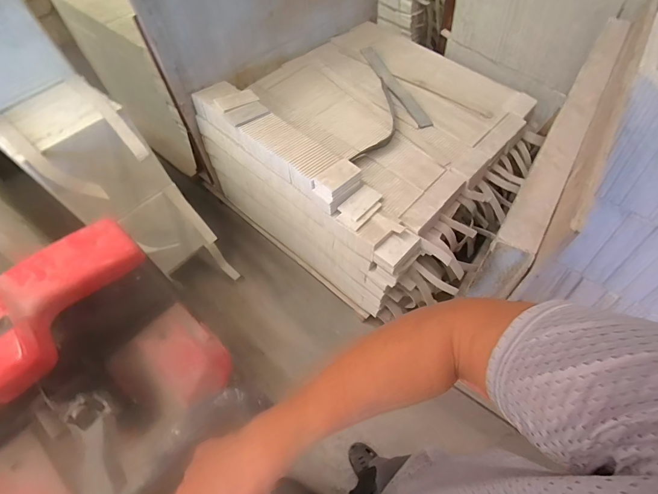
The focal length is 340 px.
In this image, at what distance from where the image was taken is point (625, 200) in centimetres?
97.4

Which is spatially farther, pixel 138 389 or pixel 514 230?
pixel 138 389

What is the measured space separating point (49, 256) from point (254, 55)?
109.5 cm

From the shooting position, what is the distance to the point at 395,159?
1.322m

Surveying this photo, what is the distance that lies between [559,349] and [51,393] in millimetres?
1149

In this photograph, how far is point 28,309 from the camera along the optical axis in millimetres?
764

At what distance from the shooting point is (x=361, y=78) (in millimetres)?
1600

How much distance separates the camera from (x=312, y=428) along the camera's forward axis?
301mm

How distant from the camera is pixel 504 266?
2.499ft

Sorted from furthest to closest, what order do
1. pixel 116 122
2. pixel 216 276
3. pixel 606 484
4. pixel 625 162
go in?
1. pixel 216 276
2. pixel 116 122
3. pixel 625 162
4. pixel 606 484

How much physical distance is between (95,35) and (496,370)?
7.045 ft

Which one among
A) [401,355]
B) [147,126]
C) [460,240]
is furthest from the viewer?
[147,126]

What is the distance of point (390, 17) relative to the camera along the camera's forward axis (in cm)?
224.2

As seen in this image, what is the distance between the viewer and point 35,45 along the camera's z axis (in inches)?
40.40

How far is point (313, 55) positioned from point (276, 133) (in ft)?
2.136

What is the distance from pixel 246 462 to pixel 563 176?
0.903 meters

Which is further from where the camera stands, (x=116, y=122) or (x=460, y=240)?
(x=460, y=240)

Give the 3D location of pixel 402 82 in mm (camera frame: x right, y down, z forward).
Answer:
(335, -755, 1550)

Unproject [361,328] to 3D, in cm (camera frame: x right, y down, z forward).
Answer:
(14.6, 36.3, 150.4)

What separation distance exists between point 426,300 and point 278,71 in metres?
1.210

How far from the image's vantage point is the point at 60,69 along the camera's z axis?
1.092 metres

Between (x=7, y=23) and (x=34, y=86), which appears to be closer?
(x=7, y=23)

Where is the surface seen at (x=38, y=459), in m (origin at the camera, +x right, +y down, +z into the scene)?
(-0.796, 0.583, 0.929)
